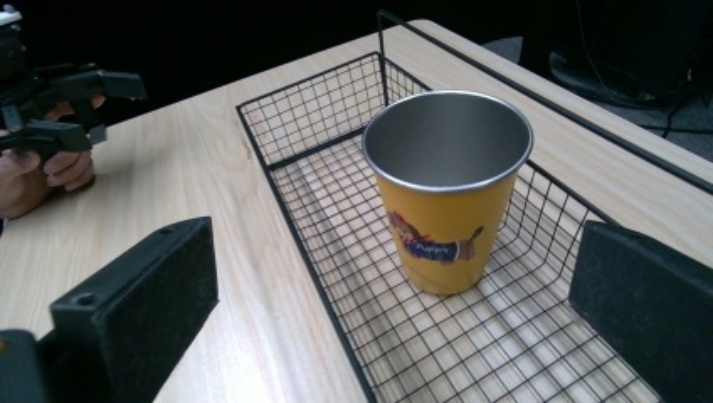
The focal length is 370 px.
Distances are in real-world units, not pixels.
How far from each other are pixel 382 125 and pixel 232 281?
173 millimetres

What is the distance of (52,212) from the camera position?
389 millimetres

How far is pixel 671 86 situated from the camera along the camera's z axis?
1302mm

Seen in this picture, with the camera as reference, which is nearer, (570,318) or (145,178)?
(570,318)

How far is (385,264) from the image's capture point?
0.904ft

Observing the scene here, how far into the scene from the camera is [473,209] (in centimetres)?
17.3

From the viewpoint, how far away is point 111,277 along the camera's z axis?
6.2cm

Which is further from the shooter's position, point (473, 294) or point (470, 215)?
point (473, 294)

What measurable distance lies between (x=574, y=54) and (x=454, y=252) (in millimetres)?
1694

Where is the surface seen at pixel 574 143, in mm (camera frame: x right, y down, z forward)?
(200, -53, 333)

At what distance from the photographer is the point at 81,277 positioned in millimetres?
317

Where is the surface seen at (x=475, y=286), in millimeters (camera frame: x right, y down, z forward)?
(82, 59, 251)

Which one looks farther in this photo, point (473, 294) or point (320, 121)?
point (320, 121)

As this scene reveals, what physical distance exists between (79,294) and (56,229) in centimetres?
40.6

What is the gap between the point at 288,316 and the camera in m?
0.259

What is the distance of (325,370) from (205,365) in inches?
3.25

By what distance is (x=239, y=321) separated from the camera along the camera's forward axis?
26.2 cm

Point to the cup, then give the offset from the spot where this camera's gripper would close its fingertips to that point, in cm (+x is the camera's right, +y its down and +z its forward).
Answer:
(446, 209), offset (3.4, -0.3, 5.9)
